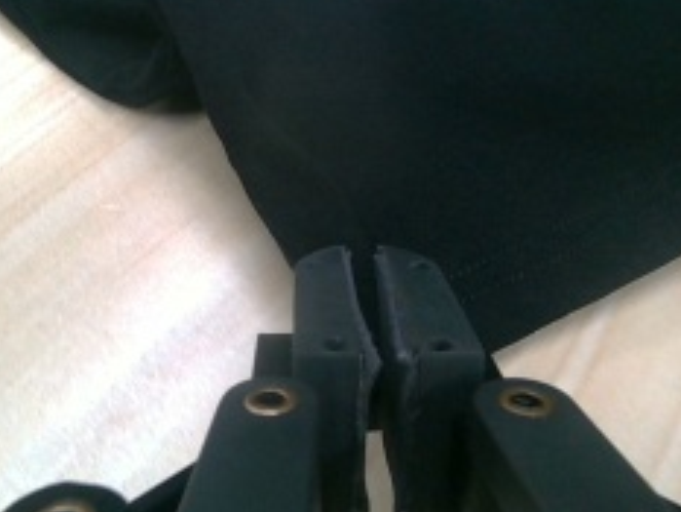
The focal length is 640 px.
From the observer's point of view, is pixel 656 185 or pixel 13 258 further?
pixel 656 185

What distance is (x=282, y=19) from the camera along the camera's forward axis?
14.9cm

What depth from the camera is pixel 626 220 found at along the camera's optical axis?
0.454ft

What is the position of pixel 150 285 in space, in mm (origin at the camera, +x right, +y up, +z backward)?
(-38, -6, -125)

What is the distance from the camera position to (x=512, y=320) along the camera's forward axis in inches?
4.62

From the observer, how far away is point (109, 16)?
14.7 cm

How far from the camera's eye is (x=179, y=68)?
0.142 meters

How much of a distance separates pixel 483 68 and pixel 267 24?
5.3 centimetres

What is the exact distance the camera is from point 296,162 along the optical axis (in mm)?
125

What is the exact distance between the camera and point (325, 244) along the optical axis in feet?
0.383

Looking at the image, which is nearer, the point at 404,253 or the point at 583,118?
the point at 404,253

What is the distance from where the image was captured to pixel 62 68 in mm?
148

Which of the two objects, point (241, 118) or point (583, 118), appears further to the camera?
point (583, 118)

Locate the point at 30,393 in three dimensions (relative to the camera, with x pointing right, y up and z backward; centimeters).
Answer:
(-5.6, -2.5, -11.0)

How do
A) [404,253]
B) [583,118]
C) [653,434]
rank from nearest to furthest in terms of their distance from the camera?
[404,253]
[653,434]
[583,118]

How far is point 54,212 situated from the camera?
0.129 meters

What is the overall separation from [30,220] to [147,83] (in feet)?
0.138

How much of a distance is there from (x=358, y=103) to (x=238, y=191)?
3.4 cm

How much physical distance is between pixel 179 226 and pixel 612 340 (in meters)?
0.094

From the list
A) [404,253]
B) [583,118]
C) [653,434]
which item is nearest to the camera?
[404,253]

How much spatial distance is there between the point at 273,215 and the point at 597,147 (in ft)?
0.257

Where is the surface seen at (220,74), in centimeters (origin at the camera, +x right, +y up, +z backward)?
(-2.6, 3.9, -13.4)

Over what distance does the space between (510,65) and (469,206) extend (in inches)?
1.83
